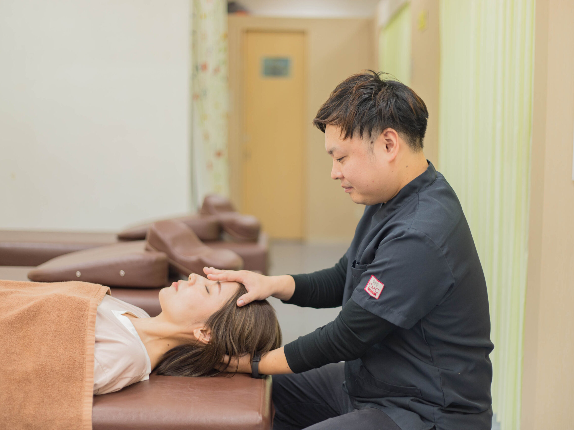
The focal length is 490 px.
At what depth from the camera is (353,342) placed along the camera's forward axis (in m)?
1.08

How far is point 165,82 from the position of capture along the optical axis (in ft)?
12.3

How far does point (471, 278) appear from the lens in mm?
1111

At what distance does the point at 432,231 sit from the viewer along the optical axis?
1070 millimetres

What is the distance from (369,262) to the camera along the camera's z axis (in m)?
1.21

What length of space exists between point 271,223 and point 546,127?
4.74m

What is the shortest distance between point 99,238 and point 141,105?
1240mm

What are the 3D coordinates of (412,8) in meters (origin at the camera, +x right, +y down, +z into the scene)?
(0.76, -1.24, 2.96)

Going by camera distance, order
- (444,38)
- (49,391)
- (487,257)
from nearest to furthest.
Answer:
(49,391), (487,257), (444,38)

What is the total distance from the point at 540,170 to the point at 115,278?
156 cm

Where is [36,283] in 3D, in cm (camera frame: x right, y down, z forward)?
(-73, 20, 142)

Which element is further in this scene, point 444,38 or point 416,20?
point 416,20

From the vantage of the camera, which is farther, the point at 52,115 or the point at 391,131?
the point at 52,115

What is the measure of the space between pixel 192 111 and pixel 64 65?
103 cm

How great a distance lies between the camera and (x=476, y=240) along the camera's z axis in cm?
201

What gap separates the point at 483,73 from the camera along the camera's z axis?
6.38 ft

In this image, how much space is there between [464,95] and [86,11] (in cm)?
297

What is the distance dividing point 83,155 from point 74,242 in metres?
1.30

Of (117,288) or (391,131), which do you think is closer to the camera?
(391,131)

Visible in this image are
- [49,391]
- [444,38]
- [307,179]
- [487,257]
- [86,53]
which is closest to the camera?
[49,391]

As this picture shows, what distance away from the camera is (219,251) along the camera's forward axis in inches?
85.3

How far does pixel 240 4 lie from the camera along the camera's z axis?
5.93 meters

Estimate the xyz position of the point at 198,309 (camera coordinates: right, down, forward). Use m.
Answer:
(-0.23, 0.25, 1.27)
